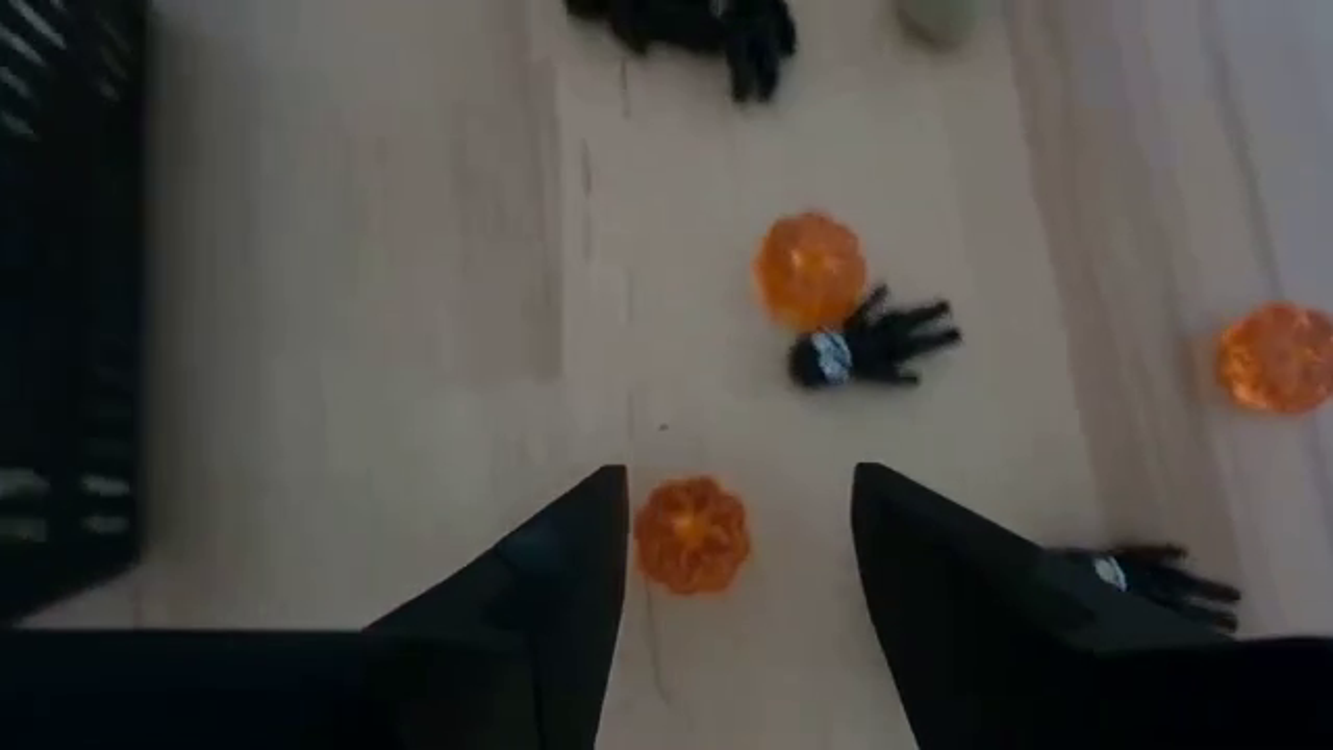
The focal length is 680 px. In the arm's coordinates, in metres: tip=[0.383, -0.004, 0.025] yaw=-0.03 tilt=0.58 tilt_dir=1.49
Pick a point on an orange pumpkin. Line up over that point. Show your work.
Orange pumpkin: pixel (690, 534)
Going straight down, the gripper lands at: (723, 500)
Error right in the picture: about -0.007 m
Error up in the picture: about -0.006 m
Picture right, in the arm's axes = (cos(yaw), sin(yaw)) = (cos(-0.03), sin(-0.03)) = (1.000, -0.030)
Picture up, in the arm's axes = (-sin(yaw), cos(yaw)) = (0.030, 1.000)
Move = error right * picture right + error up * picture up = -0.007 * (1.000, -0.030) + (-0.006) * (0.030, 1.000) = (-0.007, -0.006) m
Goal = tip + move = (0.383, -0.004) + (-0.007, -0.006) = (0.376, -0.010) m
Length of the move = sqrt((-0.007)^2 + (-0.006)^2) = 0.009 m
Lined up already (within 0.02 m)? 0.009 < 0.02, so yes
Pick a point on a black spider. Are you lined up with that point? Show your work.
Black spider: pixel (877, 344)
Going straight down, the gripper lands at: (723, 500)
Error right in the picture: about 0.030 m
Error up in the picture: about 0.031 m
Picture right, in the arm's axes = (cos(yaw), sin(yaw)) = (cos(-0.03), sin(-0.03)) = (1.000, -0.030)
Picture up, in the arm's axes = (-sin(yaw), cos(yaw)) = (0.030, 1.000)
Move = error right * picture right + error up * picture up = 0.030 * (1.000, -0.030) + 0.031 * (0.030, 1.000) = (0.031, 0.030) m
Goal = tip + move = (0.383, -0.004) + (0.031, 0.030) = (0.414, 0.026) m
Length of the move = sqrt(0.031^2 + 0.030^2) = 0.043 m
Lined up (within 0.02 m)? 0.043 >= 0.02, so no
